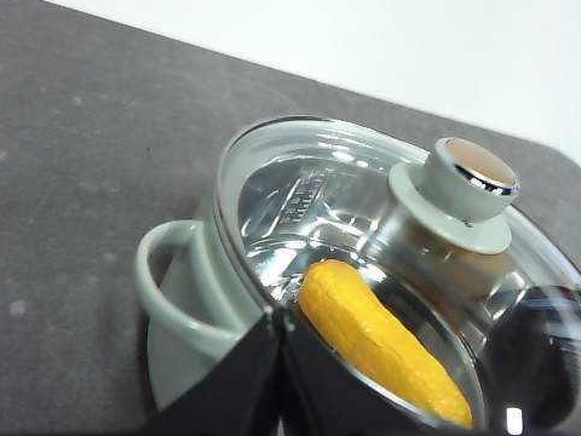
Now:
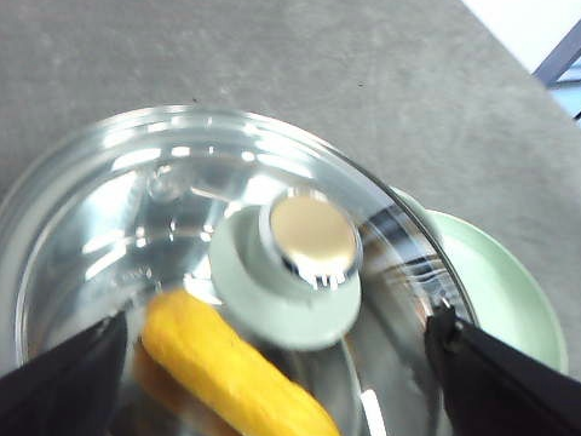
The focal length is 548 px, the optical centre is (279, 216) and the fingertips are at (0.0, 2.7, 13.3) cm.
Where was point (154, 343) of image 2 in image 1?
[313, 289]
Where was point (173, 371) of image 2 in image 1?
[322, 316]
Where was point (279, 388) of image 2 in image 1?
[414, 348]
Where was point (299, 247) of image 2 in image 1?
[469, 165]
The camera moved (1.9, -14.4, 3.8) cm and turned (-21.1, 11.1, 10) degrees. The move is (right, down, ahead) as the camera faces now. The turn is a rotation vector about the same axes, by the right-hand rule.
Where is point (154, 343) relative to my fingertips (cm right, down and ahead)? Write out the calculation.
Match in image 1: (313, 289)
Lens distortion: small
With the camera's turn undone = (313, 289) rotated by (21.1, -11.1, -10) degrees = (200, 87)
Parallax in y = 87 - 343 = -256 px
Pixels from centre = 87 - 216 = -129 px
Depth = (focal length · move down - pixels from centre · move ahead) / parallax = (548 · (-14.4) - (-129) · 3.8) / (-256) = (-7891.2 - (-490.2)) / (-256) = -7401 / (-256) = 28.9 cm
Right of the camera = (x - centre x) · depth / focal length = (154 - 279) · 28.9 / 548 = -6.6 cm
Down from the camera = (y - centre y) · depth / focal length = (343 - 216) · 28.9 / 548 = 6.7 cm
From the fingertips = (right, down, depth) - fingertips = (-6.6, 6.7, 28.9) - (0.0, 2.7, 13.3) = (-6.6, 4.0, 15.6) cm
Would the fingertips close on that exact spot? no
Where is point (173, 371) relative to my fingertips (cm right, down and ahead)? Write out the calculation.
Match in image 1: (322, 316)
Lens distortion: small
With the camera's turn undone = (322, 316) rotated by (21.1, -11.1, -10) degrees = (214, 113)
Parallax in y = 113 - 371 = -258 px
Pixels from centre = 113 - 216 = -103 px
Depth = (focal length · move down - pixels from centre · move ahead) / parallax = (548 · (-14.4) - (-103) · 3.8) / (-258) = (-7891.2 - (-391.4)) / (-258) = -7499.8 / (-258) = 29.1 cm
Right of the camera = (x - centre x) · depth / focal length = (173 - 279) · 29.1 / 548 = -5.6 cm
Down from the camera = (y - centre y) · depth / focal length = (371 - 216) · 29.1 / 548 = 8.2 cm
From the fingertips = (right, down, depth) - fingertips = (-5.6, 8.2, 29.1) - (0.0, 2.7, 13.3) = (-5.6, 5.5, 15.8) cm
Would the fingertips close on that exact spot? no
